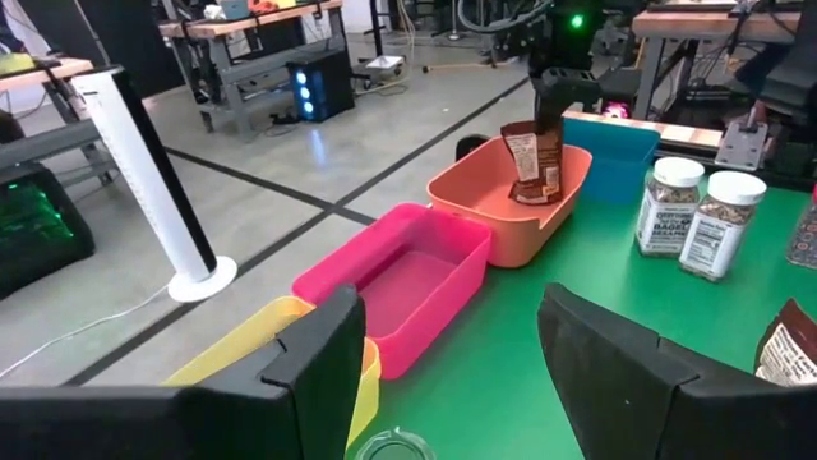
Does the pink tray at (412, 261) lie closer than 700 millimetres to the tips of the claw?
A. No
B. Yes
B
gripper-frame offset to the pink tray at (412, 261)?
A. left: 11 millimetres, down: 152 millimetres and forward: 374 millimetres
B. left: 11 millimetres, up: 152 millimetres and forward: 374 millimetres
A
